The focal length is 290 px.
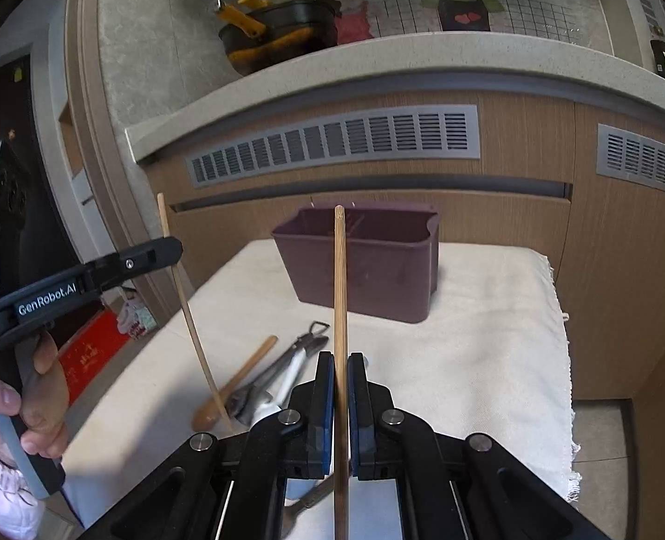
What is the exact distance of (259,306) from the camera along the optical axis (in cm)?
39.8

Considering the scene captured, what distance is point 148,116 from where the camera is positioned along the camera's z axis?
61.3cm

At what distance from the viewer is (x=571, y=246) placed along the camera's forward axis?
0.341 m

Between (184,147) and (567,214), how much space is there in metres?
0.759

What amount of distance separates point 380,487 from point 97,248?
2091 mm

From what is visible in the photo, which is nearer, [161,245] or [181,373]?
[161,245]

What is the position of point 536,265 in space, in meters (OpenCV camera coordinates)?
(0.286, -0.010, 0.329)

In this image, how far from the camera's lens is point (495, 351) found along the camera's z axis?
0.241 meters

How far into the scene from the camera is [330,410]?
0.084m

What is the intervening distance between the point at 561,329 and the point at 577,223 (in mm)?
206

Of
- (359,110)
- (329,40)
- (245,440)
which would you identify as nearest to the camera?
(245,440)

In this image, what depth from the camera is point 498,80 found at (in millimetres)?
276

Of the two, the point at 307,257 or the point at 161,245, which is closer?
the point at 161,245

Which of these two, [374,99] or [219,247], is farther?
[219,247]

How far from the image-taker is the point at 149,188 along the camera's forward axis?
0.667 meters

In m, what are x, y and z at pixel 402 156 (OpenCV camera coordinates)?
(0.104, -0.172, 0.399)

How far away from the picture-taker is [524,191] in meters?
0.352

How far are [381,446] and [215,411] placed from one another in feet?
0.797

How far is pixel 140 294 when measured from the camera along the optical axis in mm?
779

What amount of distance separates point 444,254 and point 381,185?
0.487 ft

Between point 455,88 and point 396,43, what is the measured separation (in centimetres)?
10.1

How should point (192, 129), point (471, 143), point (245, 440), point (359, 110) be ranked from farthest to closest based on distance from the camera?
point (192, 129), point (359, 110), point (471, 143), point (245, 440)

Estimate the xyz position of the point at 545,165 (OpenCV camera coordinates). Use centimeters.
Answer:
(30.3, -15.6, 30.7)
